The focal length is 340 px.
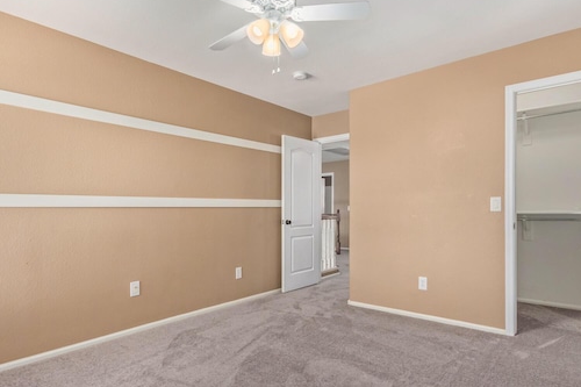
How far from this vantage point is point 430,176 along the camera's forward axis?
338 centimetres

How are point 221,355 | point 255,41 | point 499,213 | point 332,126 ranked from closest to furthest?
point 255,41 → point 221,355 → point 499,213 → point 332,126

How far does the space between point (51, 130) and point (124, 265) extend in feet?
4.00

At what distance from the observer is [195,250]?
343 centimetres

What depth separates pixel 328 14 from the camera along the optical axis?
1932mm

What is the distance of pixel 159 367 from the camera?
7.32 ft

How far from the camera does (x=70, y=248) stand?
2555mm

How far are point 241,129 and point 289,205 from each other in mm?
1144

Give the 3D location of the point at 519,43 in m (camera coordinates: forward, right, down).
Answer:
(2.94, 1.91, -1.24)

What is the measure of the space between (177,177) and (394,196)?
225 cm

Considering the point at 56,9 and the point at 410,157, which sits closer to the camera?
the point at 56,9

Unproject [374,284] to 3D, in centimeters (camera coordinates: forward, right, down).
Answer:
(365, 92, 100)

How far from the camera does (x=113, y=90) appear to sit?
288 cm

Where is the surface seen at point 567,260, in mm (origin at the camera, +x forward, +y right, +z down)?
(3707, 2997, 740)

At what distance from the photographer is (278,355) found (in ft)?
8.00

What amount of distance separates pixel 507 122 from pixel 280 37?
2.09 metres

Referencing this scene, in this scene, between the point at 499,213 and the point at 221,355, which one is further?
the point at 499,213

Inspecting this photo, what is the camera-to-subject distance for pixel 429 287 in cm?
329

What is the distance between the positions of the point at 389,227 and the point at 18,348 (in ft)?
11.0

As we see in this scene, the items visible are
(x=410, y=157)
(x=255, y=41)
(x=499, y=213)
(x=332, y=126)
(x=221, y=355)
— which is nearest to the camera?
(x=255, y=41)

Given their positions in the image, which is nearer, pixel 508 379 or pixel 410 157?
pixel 508 379

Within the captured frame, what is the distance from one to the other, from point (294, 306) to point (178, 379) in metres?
1.80

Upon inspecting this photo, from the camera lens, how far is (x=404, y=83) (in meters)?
3.56
